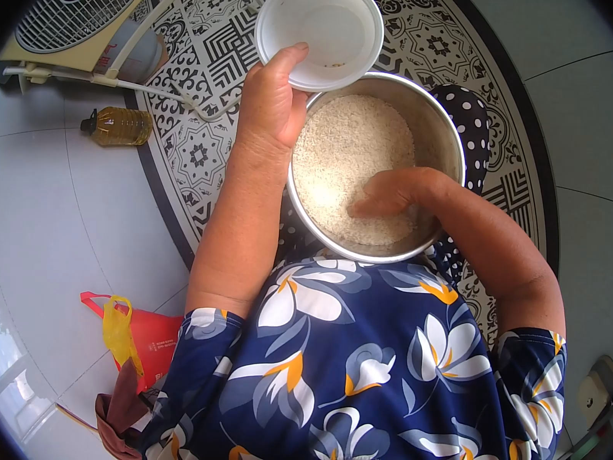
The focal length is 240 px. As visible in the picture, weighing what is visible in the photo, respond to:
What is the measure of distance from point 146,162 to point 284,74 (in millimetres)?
984

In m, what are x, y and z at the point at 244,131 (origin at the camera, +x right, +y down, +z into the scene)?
(-0.056, -0.088, 0.195)

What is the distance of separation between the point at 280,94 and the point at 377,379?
10.09 inches

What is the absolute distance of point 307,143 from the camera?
31.1cm

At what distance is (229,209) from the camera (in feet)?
0.728

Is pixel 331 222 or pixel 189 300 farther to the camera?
pixel 331 222

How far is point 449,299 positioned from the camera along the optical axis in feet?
0.701

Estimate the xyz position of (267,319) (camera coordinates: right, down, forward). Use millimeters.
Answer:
(-36, 82, 205)

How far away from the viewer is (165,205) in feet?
2.925

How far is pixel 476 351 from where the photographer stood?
0.154m

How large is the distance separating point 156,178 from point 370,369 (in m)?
1.043

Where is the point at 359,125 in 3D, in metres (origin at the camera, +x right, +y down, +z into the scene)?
(0.076, -0.152, 0.314)

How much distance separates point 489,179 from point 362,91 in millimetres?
667

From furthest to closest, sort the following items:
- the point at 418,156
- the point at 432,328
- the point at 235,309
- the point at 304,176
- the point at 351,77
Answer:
the point at 418,156, the point at 304,176, the point at 235,309, the point at 432,328, the point at 351,77

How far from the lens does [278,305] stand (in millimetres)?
217

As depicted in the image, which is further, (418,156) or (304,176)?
(418,156)

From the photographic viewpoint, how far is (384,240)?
32.0cm

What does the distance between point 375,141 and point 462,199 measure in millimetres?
169

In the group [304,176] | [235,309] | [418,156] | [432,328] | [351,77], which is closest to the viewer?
[351,77]

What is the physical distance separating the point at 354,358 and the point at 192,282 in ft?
0.629

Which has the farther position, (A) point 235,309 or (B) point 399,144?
(B) point 399,144

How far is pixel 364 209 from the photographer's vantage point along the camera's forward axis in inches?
12.21

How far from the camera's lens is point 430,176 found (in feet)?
0.781
